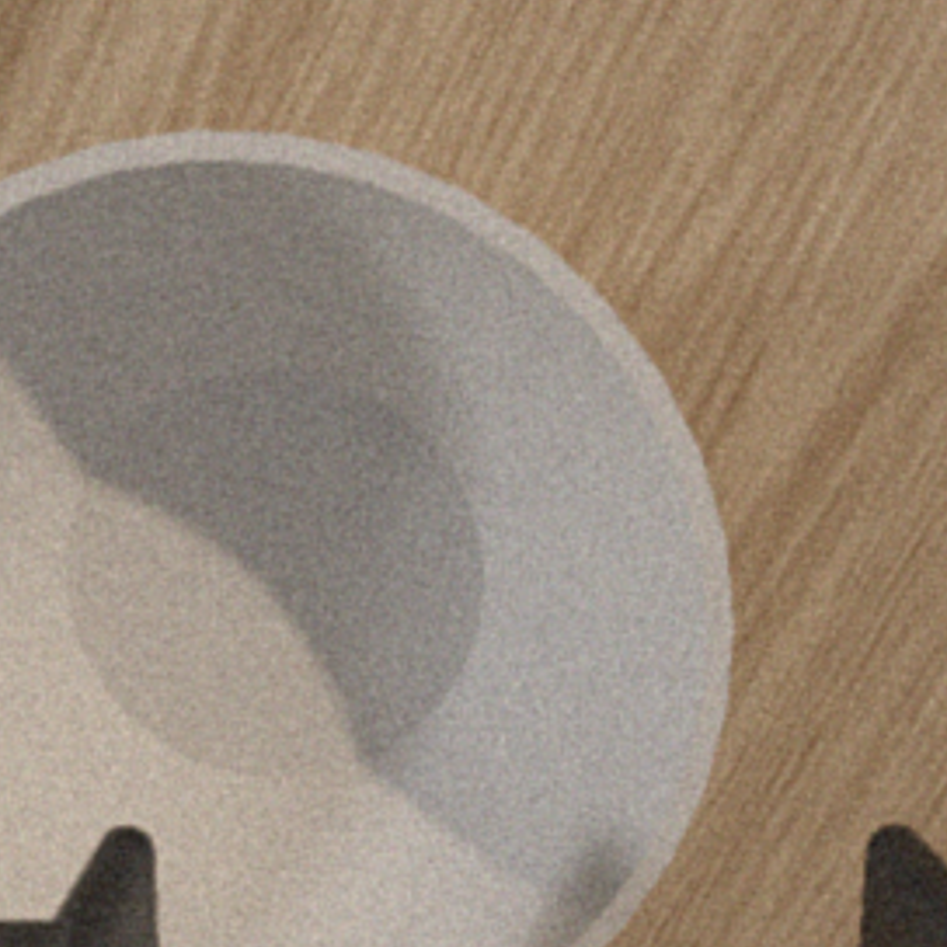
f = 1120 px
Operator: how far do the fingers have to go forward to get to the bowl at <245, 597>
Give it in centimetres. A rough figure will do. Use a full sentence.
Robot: The approach-axis offset between the TCP and the bowl at <245, 597> is 5 centimetres.
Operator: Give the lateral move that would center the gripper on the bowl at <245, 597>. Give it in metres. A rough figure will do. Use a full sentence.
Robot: The left-right offset of the bowl at <245, 597> with respect to the end effector is 0.04 metres left.
